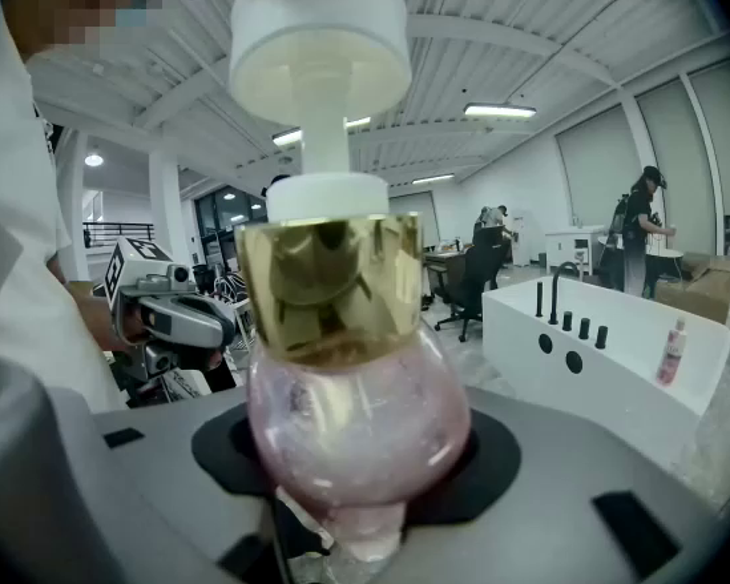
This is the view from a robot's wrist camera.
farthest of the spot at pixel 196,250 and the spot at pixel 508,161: The spot at pixel 196,250.
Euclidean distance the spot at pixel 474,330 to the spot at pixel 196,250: 9.9m.
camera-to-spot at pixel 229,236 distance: 6.9m.
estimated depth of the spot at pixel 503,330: 1.2m.
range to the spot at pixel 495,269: 1.7m.
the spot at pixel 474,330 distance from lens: 2.0m.
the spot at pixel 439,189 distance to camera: 5.8m.
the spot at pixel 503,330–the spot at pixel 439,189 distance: 5.9m.
